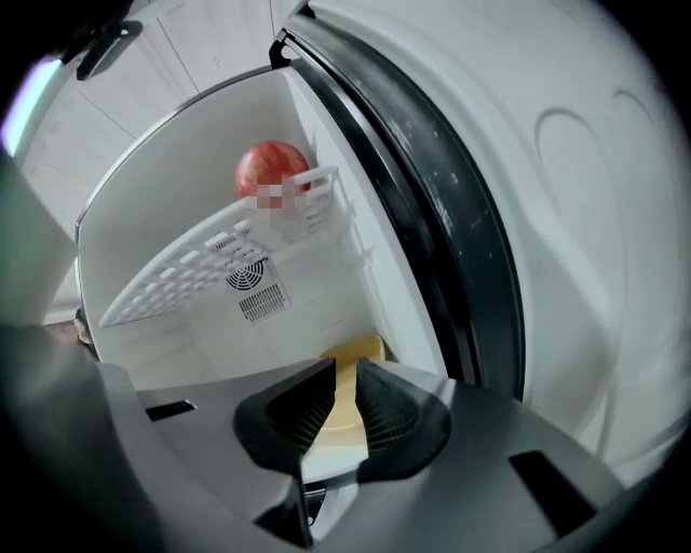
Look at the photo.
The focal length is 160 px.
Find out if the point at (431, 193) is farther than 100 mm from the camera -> no
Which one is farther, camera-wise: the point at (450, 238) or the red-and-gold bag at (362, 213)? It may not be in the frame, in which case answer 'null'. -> null
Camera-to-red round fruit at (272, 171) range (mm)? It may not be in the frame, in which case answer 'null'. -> 117 mm
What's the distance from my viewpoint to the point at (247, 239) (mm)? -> 165 mm
